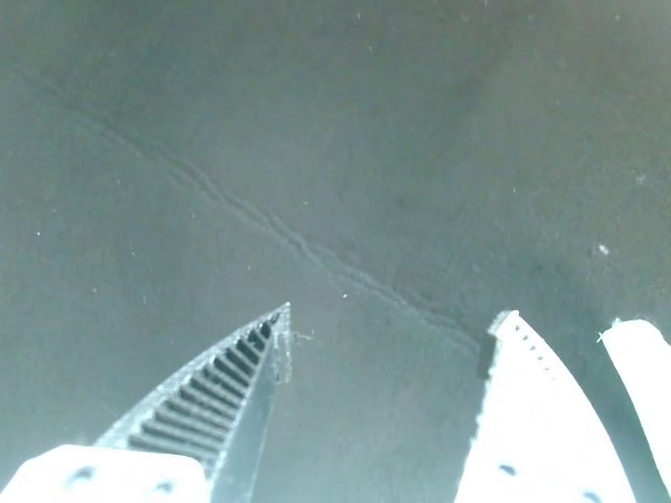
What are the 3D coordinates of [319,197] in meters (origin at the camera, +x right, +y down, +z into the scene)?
(-0.011, -0.036, 0.312)

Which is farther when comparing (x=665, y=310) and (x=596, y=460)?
(x=665, y=310)

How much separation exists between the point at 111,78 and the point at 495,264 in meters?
0.290

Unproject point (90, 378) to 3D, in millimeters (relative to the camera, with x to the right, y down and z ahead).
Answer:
(-151, 78, 294)

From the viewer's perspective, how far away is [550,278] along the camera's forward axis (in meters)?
0.300

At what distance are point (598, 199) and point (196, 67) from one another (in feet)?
0.930

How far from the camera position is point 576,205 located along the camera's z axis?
0.307 meters

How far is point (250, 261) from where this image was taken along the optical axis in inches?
12.05

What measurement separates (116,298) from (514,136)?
0.914 feet

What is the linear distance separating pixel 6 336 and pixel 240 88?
220 millimetres

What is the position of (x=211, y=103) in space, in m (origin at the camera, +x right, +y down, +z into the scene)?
(-0.085, -0.102, 0.325)

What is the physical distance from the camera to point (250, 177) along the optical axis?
0.315 m

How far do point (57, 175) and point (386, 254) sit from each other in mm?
226

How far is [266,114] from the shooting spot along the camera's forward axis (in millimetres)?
322

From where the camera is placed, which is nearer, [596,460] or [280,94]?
[596,460]

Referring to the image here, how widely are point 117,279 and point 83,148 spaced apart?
95 millimetres

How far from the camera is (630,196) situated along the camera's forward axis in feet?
1.008

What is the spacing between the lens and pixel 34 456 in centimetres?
28.6

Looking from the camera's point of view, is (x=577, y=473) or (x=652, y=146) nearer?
(x=577, y=473)

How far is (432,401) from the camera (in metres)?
0.292

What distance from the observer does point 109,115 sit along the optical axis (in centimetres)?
32.6
